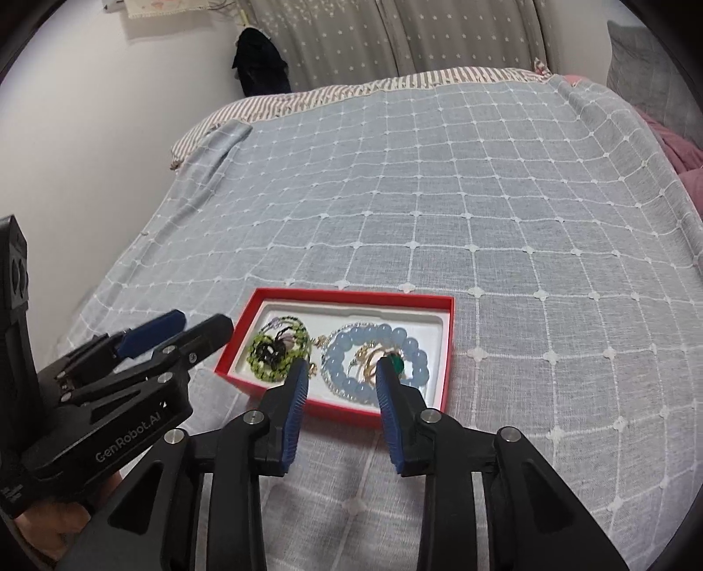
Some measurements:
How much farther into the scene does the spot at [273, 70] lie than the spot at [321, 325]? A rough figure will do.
about 1574 millimeters
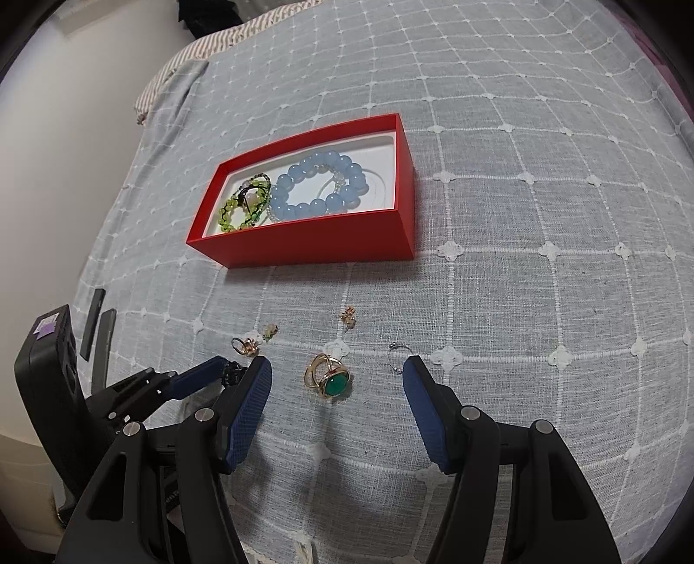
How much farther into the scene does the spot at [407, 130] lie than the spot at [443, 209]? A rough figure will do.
about 46 millimeters
